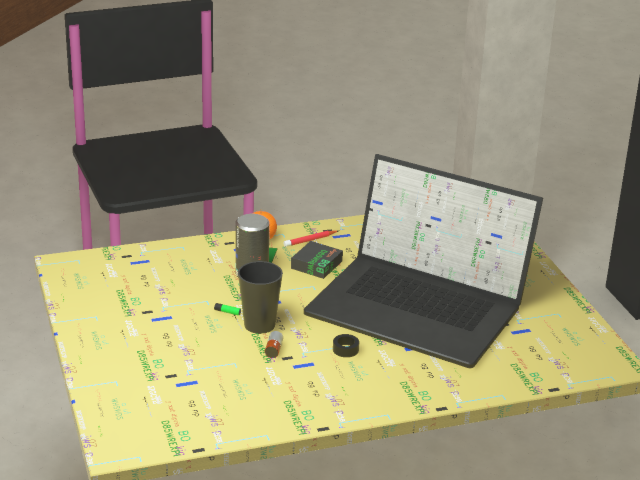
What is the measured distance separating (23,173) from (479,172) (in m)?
1.746

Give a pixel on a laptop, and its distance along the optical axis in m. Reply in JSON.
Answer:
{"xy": [434, 262], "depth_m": 2.639}

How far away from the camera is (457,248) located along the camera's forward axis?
2612 mm

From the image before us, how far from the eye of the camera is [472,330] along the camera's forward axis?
8.174 ft

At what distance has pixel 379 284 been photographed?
2.621 m

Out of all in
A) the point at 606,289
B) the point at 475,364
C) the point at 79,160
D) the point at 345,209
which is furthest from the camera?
the point at 345,209

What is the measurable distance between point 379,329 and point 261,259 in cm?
28.7

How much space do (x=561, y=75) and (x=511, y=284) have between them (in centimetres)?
320.9

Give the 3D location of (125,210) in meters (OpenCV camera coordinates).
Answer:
(-0.517, -0.078, 3.580)

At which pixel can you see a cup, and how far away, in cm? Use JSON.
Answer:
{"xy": [260, 295], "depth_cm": 242.9}

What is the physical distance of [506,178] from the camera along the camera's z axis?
3818 millimetres

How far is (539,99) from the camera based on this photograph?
12.206 feet

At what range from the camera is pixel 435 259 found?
2.637 metres

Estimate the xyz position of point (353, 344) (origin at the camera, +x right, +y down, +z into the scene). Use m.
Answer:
(0.060, 0.189, 2.428)

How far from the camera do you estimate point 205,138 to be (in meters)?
3.934

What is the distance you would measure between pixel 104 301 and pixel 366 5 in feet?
12.993

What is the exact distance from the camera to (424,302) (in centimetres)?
257.0

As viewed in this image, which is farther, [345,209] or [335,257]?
[345,209]

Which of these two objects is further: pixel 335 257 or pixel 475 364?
pixel 335 257
